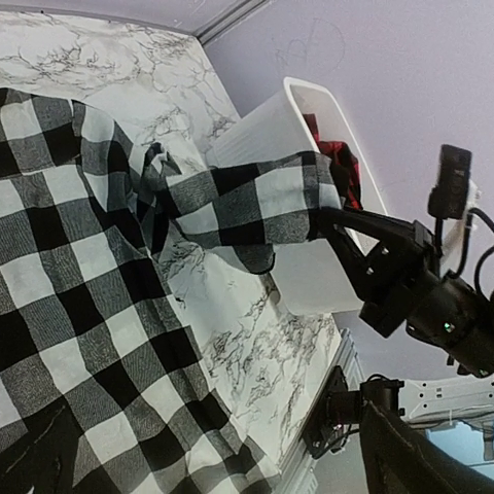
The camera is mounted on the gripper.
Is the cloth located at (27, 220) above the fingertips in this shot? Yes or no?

Yes.

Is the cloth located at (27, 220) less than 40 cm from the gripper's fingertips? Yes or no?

Yes.

